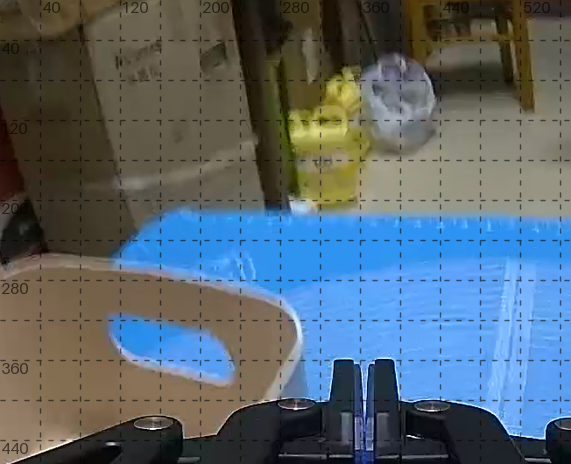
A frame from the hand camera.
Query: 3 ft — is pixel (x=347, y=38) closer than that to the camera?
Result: Nope.
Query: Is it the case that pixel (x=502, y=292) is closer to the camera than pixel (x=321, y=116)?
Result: Yep.
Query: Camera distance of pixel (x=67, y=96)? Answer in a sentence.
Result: The z-distance from the camera to pixel (x=67, y=96) is 3.1 ft.
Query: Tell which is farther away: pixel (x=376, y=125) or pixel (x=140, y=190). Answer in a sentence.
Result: Between pixel (x=376, y=125) and pixel (x=140, y=190), the greater distance from the camera belongs to pixel (x=376, y=125).
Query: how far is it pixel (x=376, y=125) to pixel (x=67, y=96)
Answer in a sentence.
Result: The real-world distance between pixel (x=376, y=125) and pixel (x=67, y=96) is approximately 3.2 ft.
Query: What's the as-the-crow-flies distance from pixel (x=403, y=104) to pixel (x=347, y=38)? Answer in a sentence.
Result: The distance separating pixel (x=403, y=104) and pixel (x=347, y=38) is roughly 1.0 ft.
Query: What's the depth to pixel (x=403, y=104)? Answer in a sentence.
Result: In this image, the depth of pixel (x=403, y=104) is roughly 5.7 ft.
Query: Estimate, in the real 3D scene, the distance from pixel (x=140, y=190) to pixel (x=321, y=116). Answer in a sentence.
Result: The distance separating pixel (x=140, y=190) and pixel (x=321, y=116) is roughly 2.1 ft.
